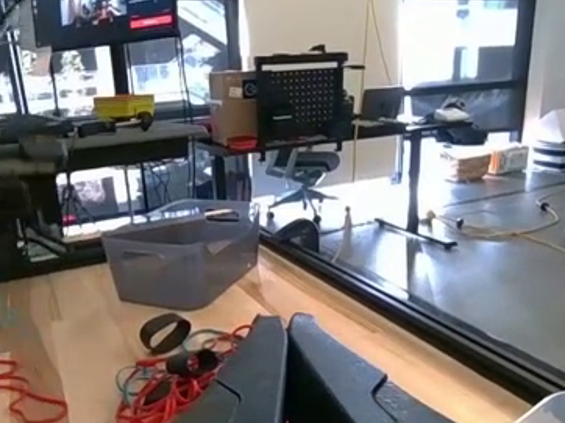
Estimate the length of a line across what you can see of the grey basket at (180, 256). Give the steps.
Physical span ≈ 19.5 cm
Edges: (106, 255), (256, 255)
Span in the image = 256 − 106 = 150 px
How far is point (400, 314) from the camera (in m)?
0.51
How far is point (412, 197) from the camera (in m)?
3.45
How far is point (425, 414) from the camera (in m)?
0.06
